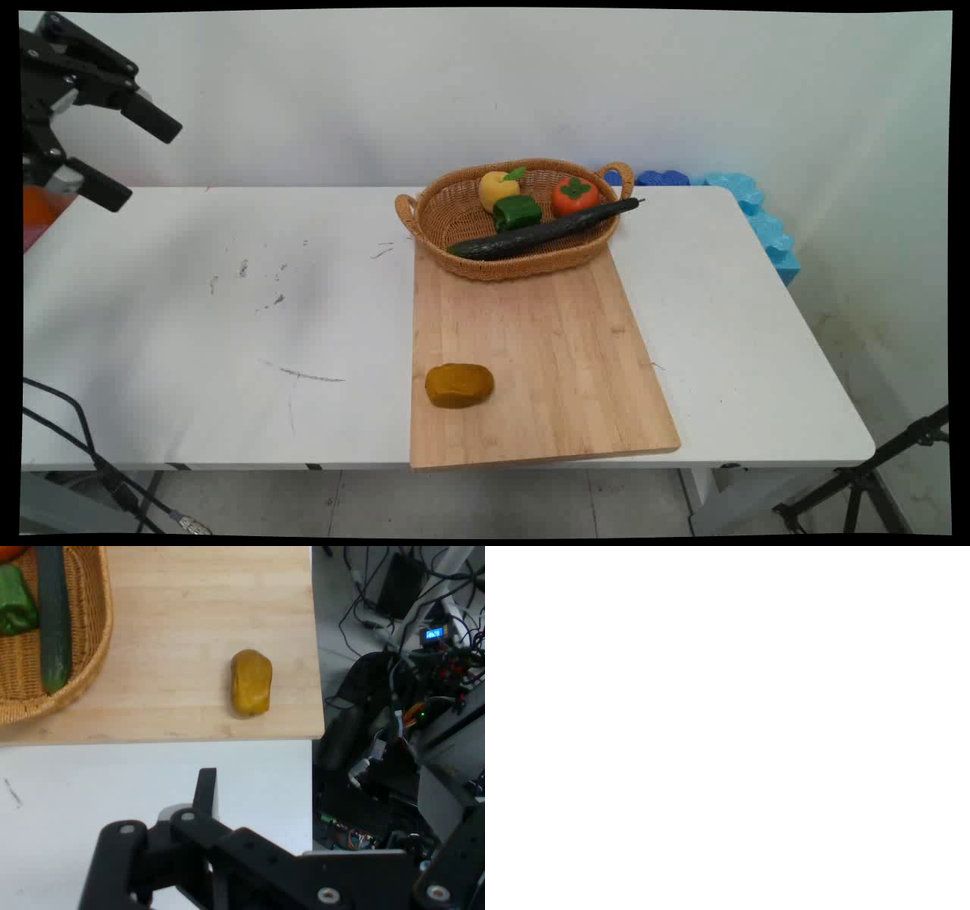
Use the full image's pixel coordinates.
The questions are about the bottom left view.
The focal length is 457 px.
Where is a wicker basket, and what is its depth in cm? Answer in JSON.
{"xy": [91, 638], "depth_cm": 64.6}
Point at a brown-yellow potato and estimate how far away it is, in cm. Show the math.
Location: (251, 684)
Edges: (251, 649), (251, 716)
Span in pixels = 716 − 649 = 67 px
Real span ≈ 9.1 cm
Depth = focal length × real span / span in pixels = 457 × 9.1 / 67 = 62.1 cm
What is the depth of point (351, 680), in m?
1.163
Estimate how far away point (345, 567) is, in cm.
147.9
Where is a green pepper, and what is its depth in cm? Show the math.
Location: (15, 600)
Edges: (19, 569), (19, 633)
Span in pixels = 633 − 569 = 64 px
Real span ≈ 8.5 cm
Depth = focal length × real span / span in pixels = 457 × 8.5 / 64 = 60.7 cm
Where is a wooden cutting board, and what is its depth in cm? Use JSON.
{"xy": [189, 621], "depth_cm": 66.9}
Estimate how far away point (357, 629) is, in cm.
140.6
